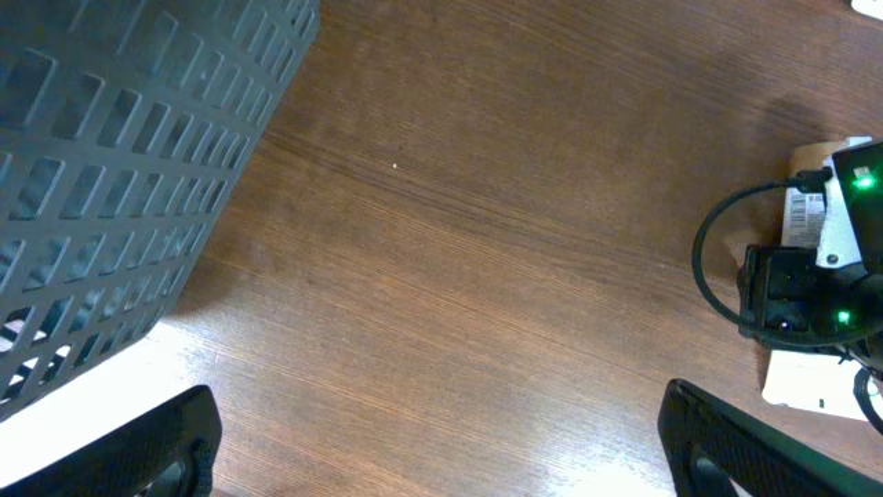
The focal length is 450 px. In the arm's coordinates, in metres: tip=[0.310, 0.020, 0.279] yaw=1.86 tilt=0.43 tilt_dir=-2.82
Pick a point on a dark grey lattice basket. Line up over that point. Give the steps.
Dark grey lattice basket: at (145, 82)
Going straight down, the gripper lands at: (446, 280)
Offset right in the image ~ -0.136 m
Offset up in the image ~ 0.105 m
Image right, in the arm's axes = (cos(yaw), sin(yaw)) = (cos(1.86), sin(1.86)) = (-0.285, 0.958)
Image up, in the arm's axes = (-sin(yaw), cos(yaw)) = (-0.958, -0.285)
Move = offset right * image right + offset up * image up = -0.136 * (-0.285, 0.958) + 0.105 * (-0.958, -0.285) = (-0.062, -0.160) m
New position = tip + move = (0.310, 0.020) + (-0.062, -0.160) = (0.248, -0.140) m
Length of the move = sqrt((-0.062)**2 + (-0.160)**2) = 0.172 m
Lined up before the move (within 0.02 m)? 0.172 >= 0.02, so no
